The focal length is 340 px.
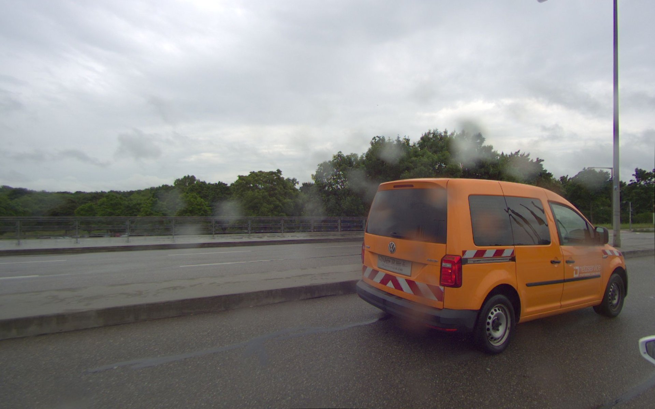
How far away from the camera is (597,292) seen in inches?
229

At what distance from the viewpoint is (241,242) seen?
16.9 metres

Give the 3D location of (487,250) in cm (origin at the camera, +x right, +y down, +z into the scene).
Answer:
(160, 42, 341)

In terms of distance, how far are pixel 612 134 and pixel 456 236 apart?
515 inches

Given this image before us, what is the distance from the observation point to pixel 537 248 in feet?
13.1

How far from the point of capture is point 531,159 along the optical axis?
66.6 meters

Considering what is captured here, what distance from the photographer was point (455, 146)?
30.5 meters

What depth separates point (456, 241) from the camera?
318 cm

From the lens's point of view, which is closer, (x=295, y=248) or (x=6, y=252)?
(x=295, y=248)

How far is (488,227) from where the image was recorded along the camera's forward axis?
3.44 metres

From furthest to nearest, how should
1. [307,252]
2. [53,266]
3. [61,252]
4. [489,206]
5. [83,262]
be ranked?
1. [61,252]
2. [83,262]
3. [53,266]
4. [489,206]
5. [307,252]

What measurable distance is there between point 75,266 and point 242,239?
8.57m

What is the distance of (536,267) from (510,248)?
0.50 metres

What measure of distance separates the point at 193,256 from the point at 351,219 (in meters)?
9.44

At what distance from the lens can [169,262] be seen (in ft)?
31.1

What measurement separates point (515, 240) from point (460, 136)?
30.5m

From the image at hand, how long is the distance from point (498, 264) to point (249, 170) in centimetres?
6690

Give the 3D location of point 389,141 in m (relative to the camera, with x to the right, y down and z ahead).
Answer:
(5.15, -5.44, 29.05)

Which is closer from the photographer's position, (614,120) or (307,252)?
(307,252)

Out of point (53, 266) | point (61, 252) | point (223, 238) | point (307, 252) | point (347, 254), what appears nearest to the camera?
point (347, 254)

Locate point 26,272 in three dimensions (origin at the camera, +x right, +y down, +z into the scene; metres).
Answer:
(-6.92, 1.44, 7.66)

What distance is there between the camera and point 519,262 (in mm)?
3662

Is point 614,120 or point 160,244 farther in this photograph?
point 160,244
